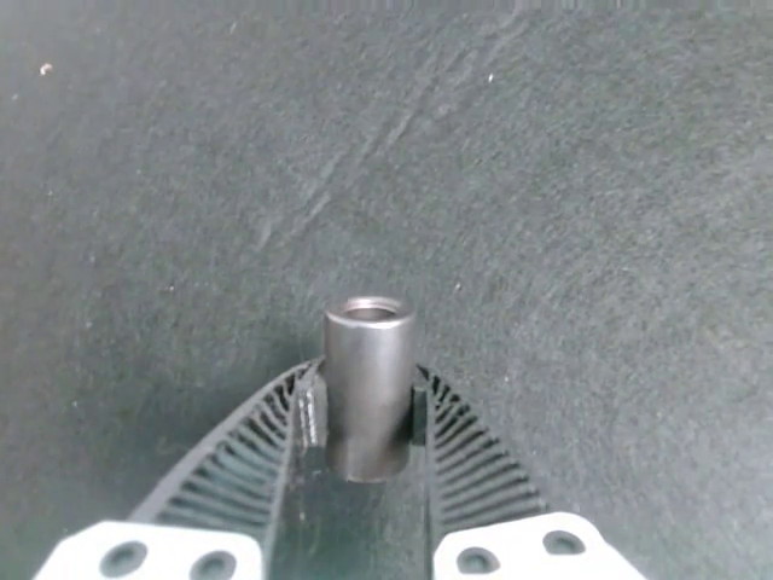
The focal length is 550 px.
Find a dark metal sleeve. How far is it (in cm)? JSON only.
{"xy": [368, 331], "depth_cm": 11.4}
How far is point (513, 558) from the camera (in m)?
0.07
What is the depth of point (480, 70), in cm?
17.8
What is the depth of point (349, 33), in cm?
19.2
